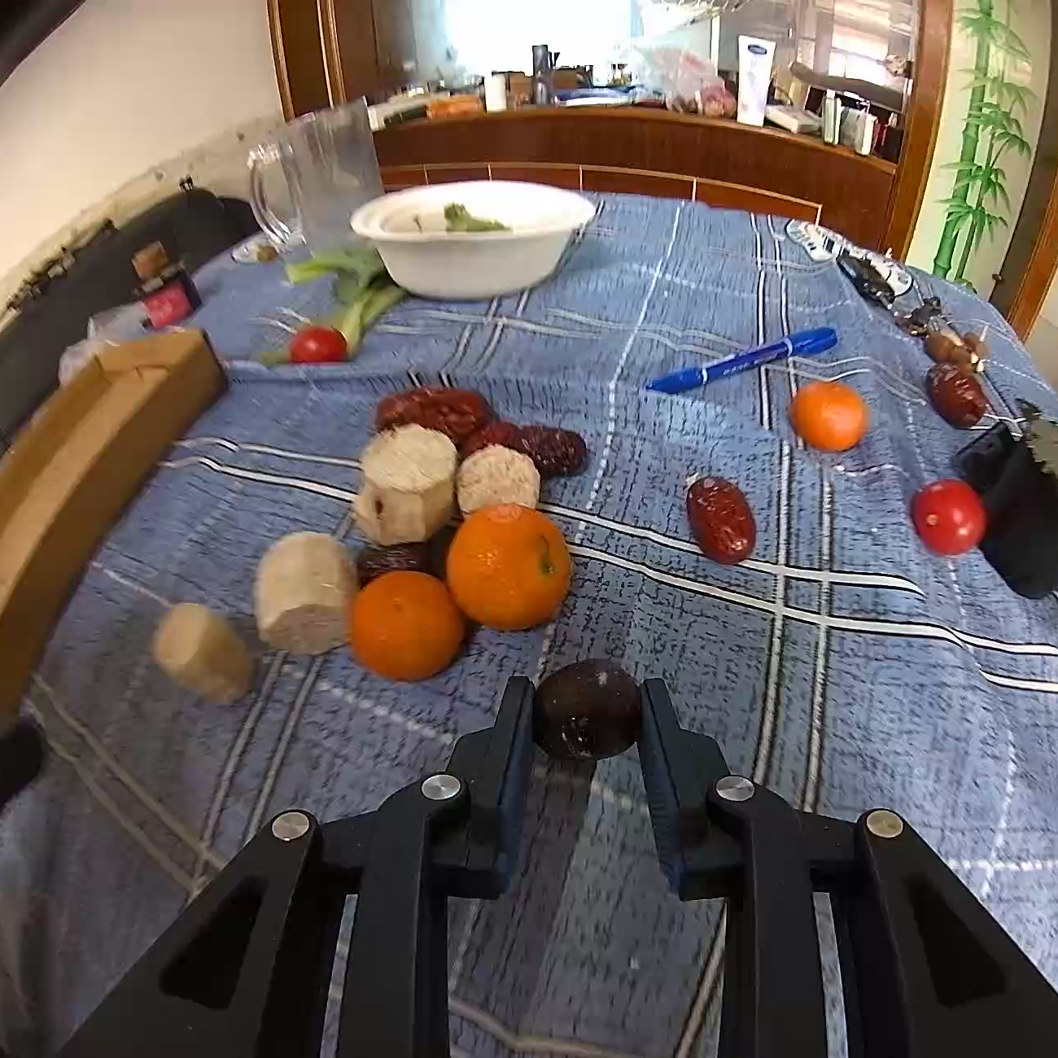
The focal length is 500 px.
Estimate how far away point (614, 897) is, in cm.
10.5
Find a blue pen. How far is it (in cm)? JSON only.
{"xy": [802, 343], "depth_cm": 23.4}
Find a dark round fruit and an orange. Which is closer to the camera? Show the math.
Dark round fruit: at (590, 703), depth ≈ 10.8 cm
Orange: at (509, 560), depth ≈ 12.9 cm
Compare the depths: 10.8 < 12.9
Answer: dark round fruit
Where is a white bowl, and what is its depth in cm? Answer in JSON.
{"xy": [432, 262], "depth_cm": 23.4}
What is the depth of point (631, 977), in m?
0.092
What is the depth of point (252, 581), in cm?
15.9
